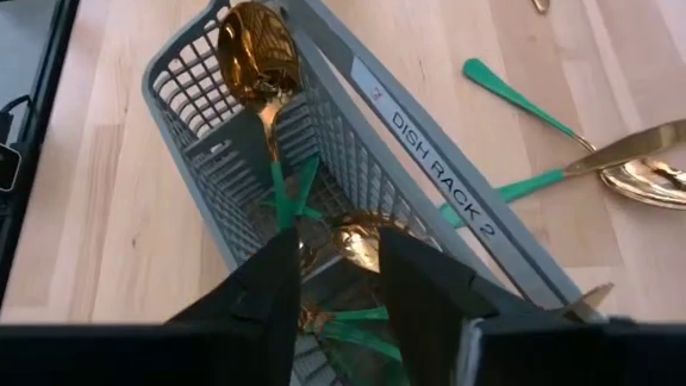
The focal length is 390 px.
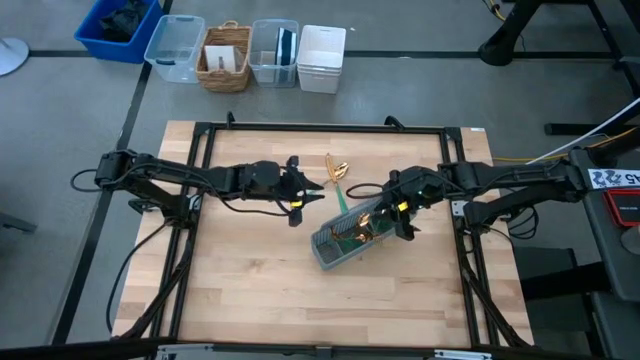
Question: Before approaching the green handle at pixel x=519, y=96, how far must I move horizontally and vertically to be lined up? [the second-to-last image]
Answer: I'd say 18.0 centimeters to the right and 0.8 centimeters up.

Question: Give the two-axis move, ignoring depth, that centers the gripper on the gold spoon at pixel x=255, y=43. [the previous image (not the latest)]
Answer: I'd say 3.3 centimeters to the left and 5.3 centimeters up.

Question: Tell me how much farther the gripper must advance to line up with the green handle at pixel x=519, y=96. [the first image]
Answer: Looks like 25.0 centimeters.

